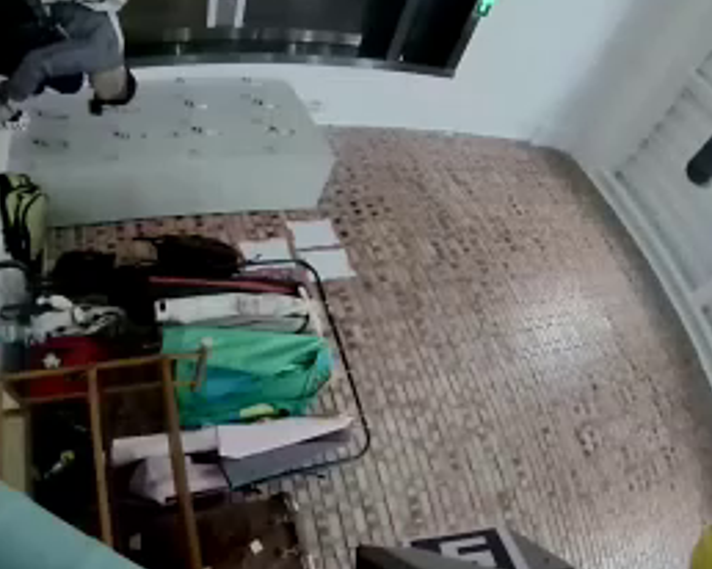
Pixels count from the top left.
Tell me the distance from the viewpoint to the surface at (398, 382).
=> approximately 229.4cm
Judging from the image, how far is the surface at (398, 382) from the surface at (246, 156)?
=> approximately 147.4cm
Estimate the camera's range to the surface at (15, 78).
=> approximately 120.9cm
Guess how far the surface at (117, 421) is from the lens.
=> approximately 145.5cm
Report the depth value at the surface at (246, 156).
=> approximately 228.9cm
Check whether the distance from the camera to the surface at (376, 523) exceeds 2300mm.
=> nope
